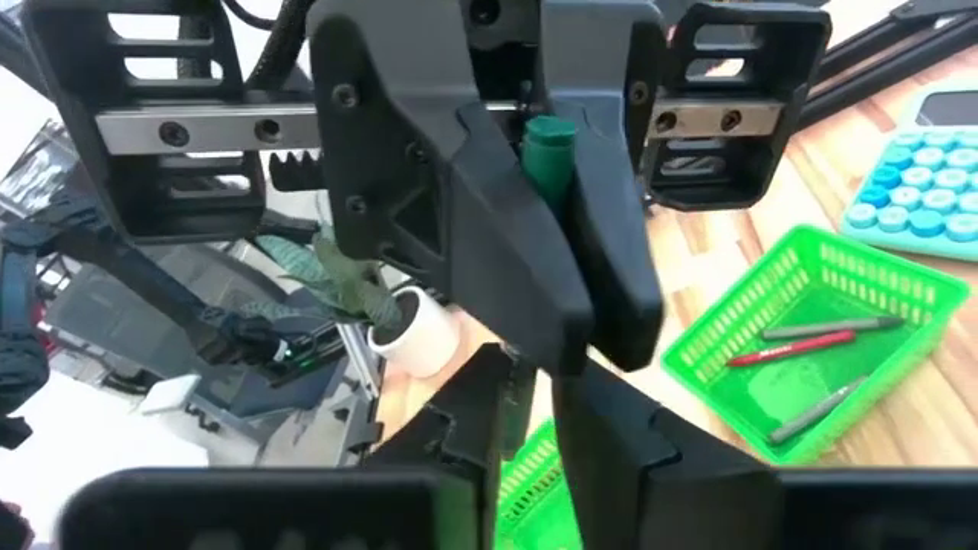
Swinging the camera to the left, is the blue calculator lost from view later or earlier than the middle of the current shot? earlier
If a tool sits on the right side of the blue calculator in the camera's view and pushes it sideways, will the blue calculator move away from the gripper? no
